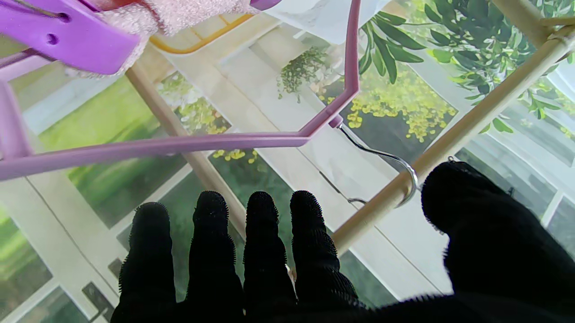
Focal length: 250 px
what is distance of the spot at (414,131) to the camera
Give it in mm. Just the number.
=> 415
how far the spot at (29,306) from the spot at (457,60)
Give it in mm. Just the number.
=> 756
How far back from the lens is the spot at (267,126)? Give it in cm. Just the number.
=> 37.7
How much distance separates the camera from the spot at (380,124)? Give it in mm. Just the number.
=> 416
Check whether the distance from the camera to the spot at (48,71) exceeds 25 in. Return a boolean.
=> false
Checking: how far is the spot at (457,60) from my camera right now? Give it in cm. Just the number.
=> 45.0
